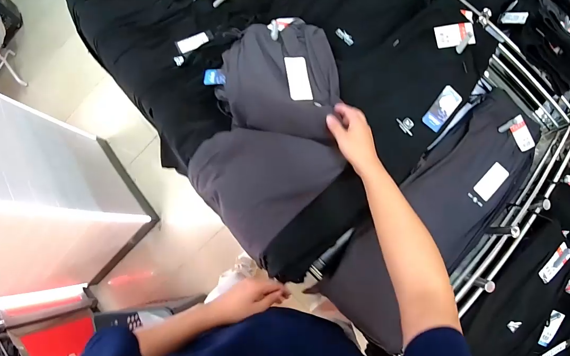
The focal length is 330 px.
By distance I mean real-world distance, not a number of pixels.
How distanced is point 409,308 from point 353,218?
323 mm

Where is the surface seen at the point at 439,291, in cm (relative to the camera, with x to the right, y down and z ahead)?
(21.1, 15.9, 39.3)

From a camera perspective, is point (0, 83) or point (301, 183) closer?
point (301, 183)

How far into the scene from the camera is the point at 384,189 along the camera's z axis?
500 mm

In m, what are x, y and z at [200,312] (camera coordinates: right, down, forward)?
(-0.137, 0.221, 0.489)

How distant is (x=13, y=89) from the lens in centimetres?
167.2

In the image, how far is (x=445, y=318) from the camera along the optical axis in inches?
14.38

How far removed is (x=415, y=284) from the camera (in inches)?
16.25

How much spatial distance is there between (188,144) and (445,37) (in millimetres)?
611

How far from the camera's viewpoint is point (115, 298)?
1.450 metres

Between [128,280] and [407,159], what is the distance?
1430 millimetres

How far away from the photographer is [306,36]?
681 mm

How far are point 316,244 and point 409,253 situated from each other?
0.735 ft

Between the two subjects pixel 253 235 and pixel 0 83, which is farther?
pixel 0 83

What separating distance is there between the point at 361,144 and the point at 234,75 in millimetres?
308

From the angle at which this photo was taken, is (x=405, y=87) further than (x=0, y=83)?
No

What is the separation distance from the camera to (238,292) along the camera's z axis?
509 mm

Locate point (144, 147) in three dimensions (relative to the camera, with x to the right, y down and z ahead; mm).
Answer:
(-769, -158, 1662)

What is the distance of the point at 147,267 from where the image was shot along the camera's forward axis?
1457 millimetres

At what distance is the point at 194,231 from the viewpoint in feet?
4.748

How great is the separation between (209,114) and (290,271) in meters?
0.387
